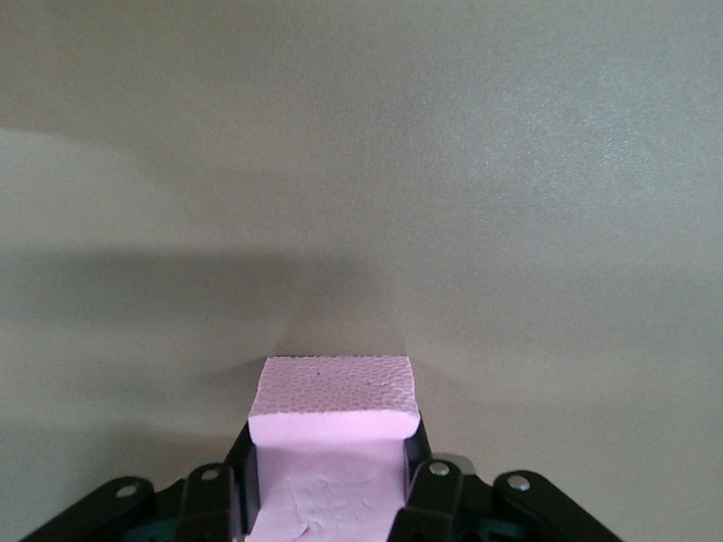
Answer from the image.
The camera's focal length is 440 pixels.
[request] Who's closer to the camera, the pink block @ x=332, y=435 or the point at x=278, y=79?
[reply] pink block @ x=332, y=435
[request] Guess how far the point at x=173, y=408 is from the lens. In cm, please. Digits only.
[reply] 19.3
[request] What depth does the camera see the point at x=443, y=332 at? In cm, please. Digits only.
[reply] 18.6
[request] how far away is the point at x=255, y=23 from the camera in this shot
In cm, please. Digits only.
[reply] 17.0
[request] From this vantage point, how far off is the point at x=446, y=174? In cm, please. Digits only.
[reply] 17.7
